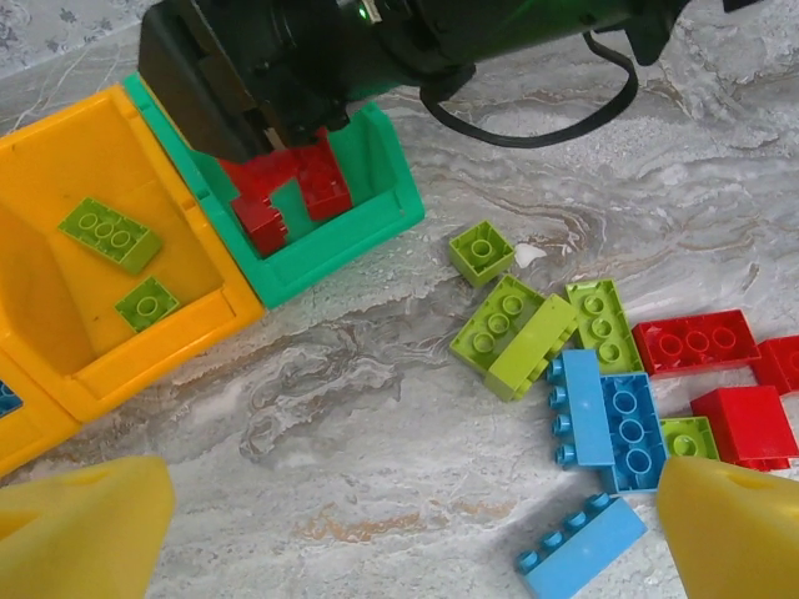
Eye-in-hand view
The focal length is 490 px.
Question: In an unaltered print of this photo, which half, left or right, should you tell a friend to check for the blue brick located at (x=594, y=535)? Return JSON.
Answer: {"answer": "right"}

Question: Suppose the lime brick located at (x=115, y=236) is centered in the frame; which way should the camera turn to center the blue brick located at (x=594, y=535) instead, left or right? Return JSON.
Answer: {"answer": "right"}

